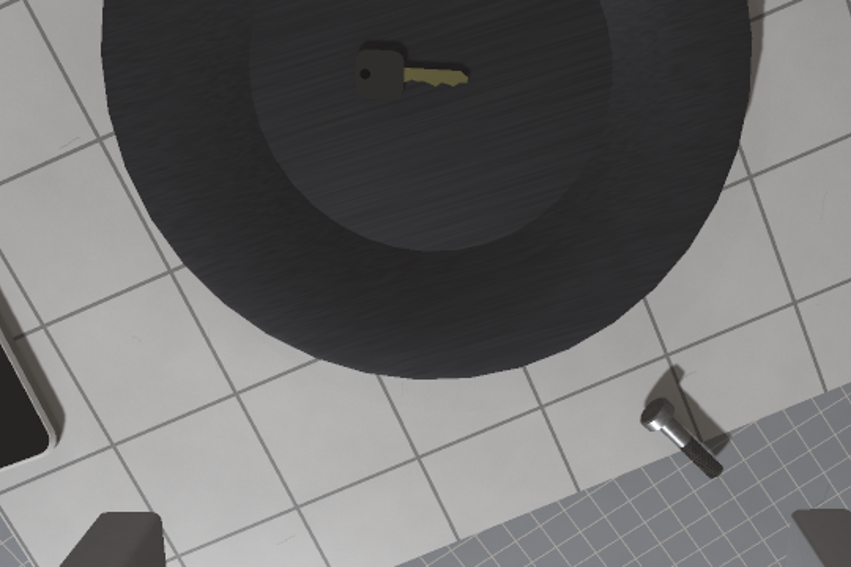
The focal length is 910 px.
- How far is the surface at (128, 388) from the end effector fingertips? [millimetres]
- 317 mm
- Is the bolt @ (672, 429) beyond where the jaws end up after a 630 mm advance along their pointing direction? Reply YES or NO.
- NO
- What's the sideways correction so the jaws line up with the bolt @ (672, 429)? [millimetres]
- 82 mm to the right
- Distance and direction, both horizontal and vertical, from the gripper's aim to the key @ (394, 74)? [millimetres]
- 32 mm to the left / 46 mm up
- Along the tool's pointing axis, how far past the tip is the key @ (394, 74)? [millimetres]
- 264 mm
